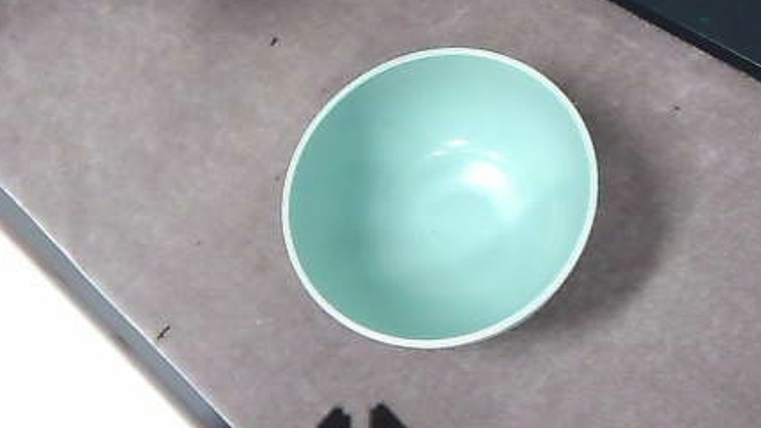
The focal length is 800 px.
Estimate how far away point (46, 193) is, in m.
0.427
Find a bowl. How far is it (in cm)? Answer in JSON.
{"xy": [441, 186], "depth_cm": 35.6}
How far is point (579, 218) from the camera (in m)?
0.298
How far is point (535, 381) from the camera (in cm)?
31.9
